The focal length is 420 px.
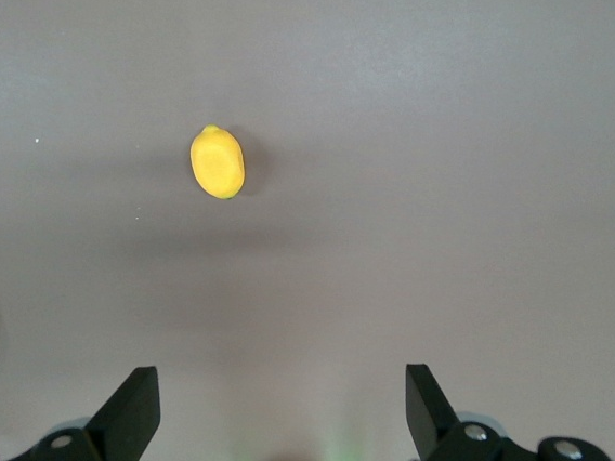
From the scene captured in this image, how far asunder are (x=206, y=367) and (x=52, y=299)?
247 mm

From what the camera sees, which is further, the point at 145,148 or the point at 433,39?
the point at 145,148

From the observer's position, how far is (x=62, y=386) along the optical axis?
26.08 inches

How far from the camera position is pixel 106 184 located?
56.3 cm

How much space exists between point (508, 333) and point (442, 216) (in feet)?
0.695

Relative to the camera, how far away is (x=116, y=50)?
51.1 cm

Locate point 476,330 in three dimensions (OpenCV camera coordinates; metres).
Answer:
(0.250, 0.147, 0.617)

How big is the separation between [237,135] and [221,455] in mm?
519

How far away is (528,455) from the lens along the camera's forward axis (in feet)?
0.342

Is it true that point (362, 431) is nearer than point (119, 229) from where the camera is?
No

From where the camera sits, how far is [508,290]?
59.7 centimetres

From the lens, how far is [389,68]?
0.511 m

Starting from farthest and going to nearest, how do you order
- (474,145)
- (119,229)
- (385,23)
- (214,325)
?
(214,325)
(119,229)
(474,145)
(385,23)

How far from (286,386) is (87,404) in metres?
0.321

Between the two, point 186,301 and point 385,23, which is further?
point 186,301

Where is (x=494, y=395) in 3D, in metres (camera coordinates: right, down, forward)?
(0.290, 0.256, 0.650)

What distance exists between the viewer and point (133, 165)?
0.554m

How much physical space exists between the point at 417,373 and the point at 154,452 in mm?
702

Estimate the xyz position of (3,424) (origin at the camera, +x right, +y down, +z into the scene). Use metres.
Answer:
(-0.494, 0.316, 0.687)

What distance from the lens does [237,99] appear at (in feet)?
1.726

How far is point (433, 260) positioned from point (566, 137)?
0.232 metres

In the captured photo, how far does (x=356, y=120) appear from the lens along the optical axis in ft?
1.741

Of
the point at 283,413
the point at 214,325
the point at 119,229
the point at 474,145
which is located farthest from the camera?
the point at 283,413
